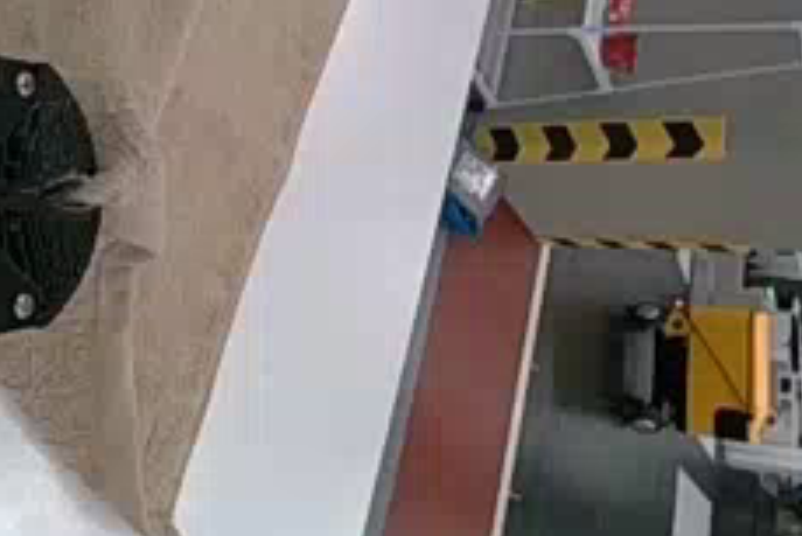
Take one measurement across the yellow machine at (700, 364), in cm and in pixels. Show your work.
Real size ≈ 69.5 cm
Edge pixels: (694, 432), (705, 310)
Size in pixels = √((705 − 694)² + (432 − 310)²) = 122 px
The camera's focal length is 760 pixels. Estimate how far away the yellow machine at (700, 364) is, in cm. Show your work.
Depth = focal length × real size ÷ size in pixels = 760 × 69.5 ÷ 122 = 433.0 cm
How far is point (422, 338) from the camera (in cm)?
236.1
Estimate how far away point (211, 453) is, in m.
0.415
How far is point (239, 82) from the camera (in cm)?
42.4
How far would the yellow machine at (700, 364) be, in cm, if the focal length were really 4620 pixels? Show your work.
Depth = focal length × real size ÷ size in pixels = 4620 × 69.5 ÷ 122 = 2631.9 cm
